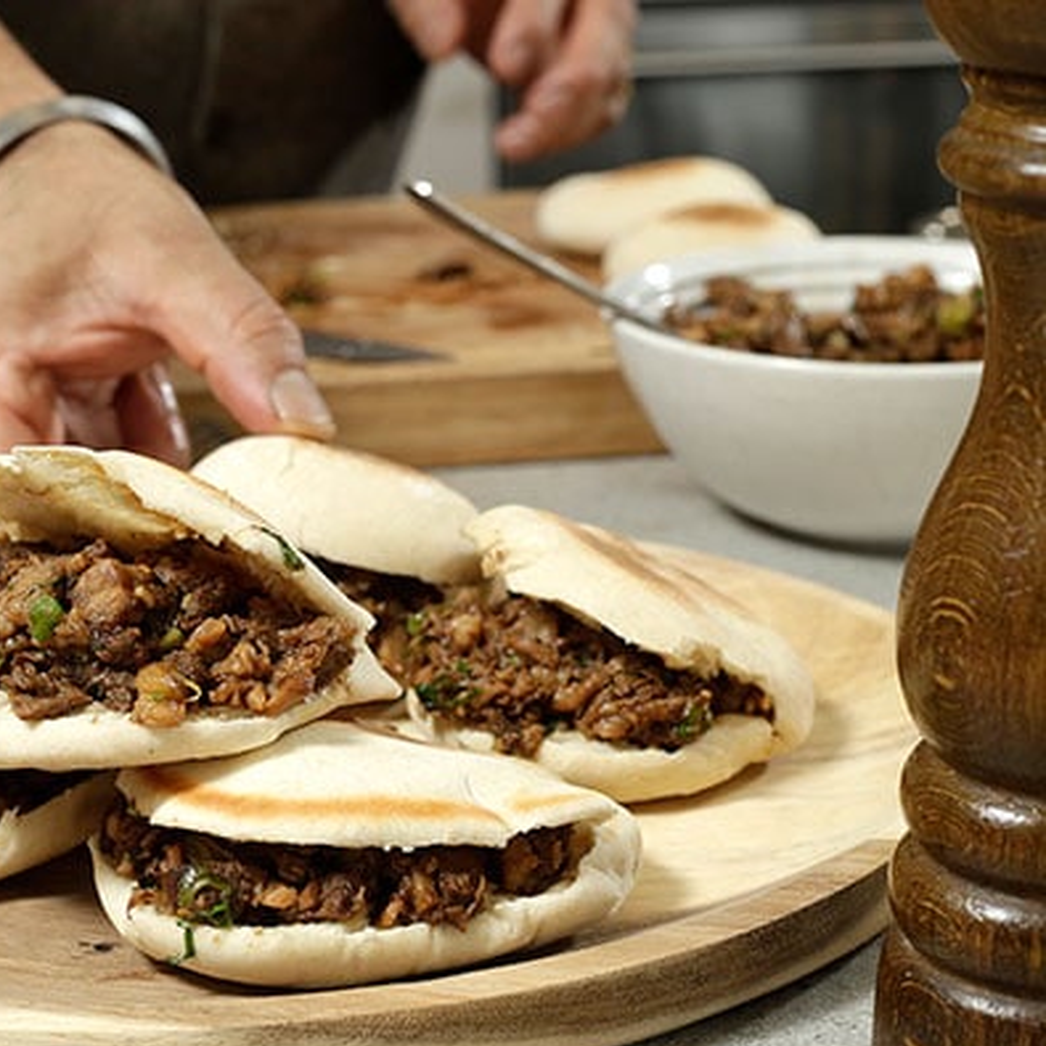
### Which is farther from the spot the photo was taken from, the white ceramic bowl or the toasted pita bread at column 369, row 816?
white ceramic bowl

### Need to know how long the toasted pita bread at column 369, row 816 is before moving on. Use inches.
4.4

